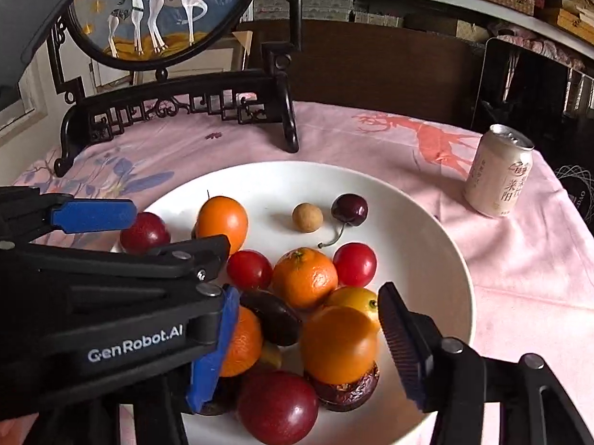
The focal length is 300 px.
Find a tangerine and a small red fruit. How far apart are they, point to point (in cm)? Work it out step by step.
Tangerine: pixel (305, 276), depth ≈ 17.1 cm
Small red fruit: pixel (148, 231), depth ≈ 18.5 cm
Gap across the image ≈ 11.4 cm
Depth gap = 18.5 − 17.1 = 1.4 cm
Distance = √(gap across the image² + depth gap²) = √(11.4² + 1.4²) = 11.5 cm
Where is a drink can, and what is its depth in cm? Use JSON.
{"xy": [501, 164], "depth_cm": 24.5}
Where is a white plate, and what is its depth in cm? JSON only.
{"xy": [416, 255], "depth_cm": 21.6}
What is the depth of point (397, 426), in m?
0.112
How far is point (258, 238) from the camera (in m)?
0.241
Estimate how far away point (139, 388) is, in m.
0.059
